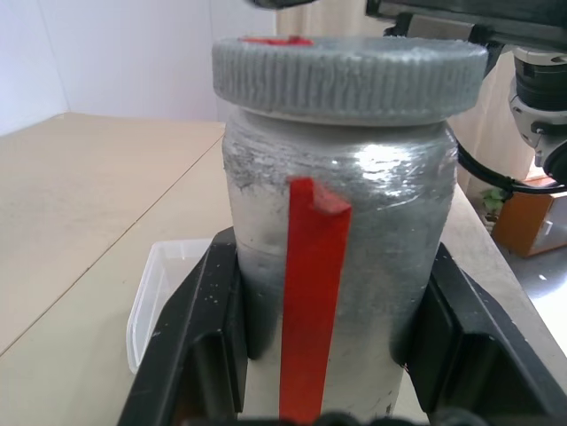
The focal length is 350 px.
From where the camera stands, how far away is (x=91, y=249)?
0.352 m

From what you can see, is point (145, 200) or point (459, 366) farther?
point (145, 200)

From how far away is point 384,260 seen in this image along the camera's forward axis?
0.059 meters

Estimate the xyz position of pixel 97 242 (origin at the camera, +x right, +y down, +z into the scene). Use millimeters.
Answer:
(-200, 29, 363)

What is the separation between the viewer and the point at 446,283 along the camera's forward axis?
0.220 ft

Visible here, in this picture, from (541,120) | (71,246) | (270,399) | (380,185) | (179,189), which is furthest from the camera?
(179,189)

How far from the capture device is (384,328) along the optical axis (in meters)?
0.067

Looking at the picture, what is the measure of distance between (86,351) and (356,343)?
0.819ft

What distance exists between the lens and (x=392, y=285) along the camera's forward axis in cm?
6.2

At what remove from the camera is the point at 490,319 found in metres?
0.061

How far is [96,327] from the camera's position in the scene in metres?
0.264

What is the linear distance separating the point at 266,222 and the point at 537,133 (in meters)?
0.303

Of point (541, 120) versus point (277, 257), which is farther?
point (541, 120)

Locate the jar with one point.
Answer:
(337,223)

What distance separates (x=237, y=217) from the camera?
0.066m

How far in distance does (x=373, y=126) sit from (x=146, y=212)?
16.04 inches

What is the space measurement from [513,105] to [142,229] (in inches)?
14.79

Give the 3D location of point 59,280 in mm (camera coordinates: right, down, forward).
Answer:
(-206, 60, 311)
